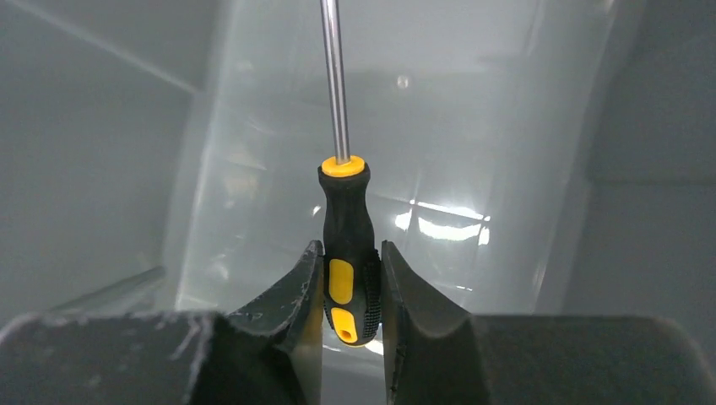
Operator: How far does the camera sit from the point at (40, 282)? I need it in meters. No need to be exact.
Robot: roughly 0.15 meters
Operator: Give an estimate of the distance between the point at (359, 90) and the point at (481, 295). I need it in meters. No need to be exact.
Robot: roughly 0.17 meters
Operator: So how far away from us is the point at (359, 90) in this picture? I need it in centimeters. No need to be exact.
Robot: roughly 25 centimeters
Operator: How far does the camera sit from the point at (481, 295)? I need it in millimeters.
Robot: roughly 254 millimeters
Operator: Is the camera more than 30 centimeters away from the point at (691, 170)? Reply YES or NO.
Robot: NO
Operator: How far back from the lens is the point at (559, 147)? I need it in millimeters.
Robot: roughly 246 millimeters
